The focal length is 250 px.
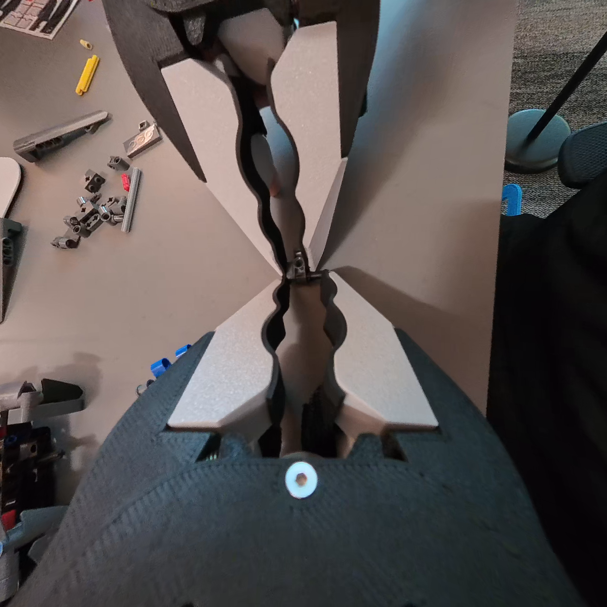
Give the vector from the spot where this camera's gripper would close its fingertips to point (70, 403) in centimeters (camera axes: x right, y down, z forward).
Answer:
(-14.9, 8.0, 1.1)

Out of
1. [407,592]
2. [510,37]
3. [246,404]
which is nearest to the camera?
[407,592]

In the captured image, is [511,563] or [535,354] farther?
[535,354]

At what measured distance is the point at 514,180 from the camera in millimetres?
887

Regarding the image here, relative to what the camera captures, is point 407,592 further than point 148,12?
No

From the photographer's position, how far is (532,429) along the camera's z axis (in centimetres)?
16.3

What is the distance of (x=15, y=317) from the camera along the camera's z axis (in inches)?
7.91

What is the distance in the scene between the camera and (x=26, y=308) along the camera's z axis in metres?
0.200

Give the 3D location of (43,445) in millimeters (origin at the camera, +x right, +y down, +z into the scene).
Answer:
(-166, 91, 163)

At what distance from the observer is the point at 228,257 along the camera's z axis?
0.173 metres

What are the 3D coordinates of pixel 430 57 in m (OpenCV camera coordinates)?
(0.086, -0.167, 0.173)

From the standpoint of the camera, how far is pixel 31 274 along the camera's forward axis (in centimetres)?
20.7

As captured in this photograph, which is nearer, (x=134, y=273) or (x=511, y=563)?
(x=511, y=563)

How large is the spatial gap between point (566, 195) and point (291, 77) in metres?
1.177

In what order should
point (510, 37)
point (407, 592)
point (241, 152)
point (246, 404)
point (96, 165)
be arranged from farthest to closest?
point (96, 165) → point (510, 37) → point (241, 152) → point (246, 404) → point (407, 592)

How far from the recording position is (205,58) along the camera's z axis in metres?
0.101

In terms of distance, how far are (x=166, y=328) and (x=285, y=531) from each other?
15.8cm

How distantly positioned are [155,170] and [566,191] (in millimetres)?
1202

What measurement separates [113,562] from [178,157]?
23.6cm

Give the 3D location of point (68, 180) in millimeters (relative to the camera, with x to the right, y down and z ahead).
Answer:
(-206, -107, 223)

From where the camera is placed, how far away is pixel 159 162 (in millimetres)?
205

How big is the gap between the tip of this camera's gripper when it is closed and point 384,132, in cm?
11.3

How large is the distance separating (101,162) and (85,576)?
0.923 ft

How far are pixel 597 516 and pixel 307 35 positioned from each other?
11.00 inches

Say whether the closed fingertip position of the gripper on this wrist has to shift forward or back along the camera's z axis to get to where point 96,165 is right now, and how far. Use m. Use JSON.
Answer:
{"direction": "forward", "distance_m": 0.068}

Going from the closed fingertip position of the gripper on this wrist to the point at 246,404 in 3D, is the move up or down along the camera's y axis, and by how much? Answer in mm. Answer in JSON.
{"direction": "down", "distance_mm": 42}

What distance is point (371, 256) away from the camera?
15.3cm
